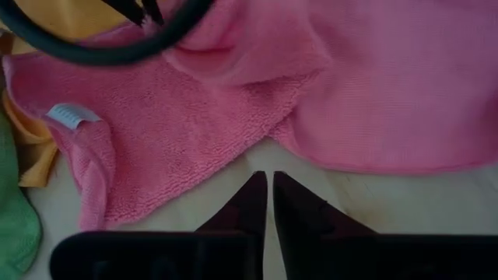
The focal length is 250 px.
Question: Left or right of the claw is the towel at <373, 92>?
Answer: right

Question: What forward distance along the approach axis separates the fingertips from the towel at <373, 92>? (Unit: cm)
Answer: ~8cm

